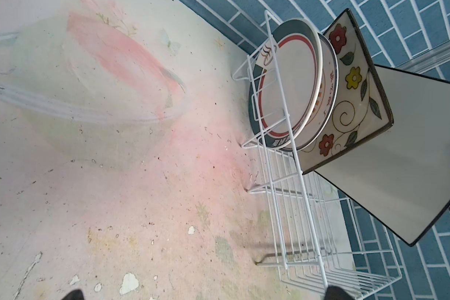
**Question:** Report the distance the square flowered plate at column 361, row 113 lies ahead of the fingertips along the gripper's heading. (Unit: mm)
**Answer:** ~295 mm

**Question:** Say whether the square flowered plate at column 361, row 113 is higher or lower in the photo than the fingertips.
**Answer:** higher

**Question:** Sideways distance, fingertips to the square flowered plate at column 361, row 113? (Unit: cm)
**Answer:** 23.7 cm to the right

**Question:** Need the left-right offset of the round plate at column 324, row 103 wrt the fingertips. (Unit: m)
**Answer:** 0.177 m to the right

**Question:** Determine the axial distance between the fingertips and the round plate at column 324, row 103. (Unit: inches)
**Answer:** ~11.5 in

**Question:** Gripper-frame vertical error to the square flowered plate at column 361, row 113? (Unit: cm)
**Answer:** 3.3 cm down

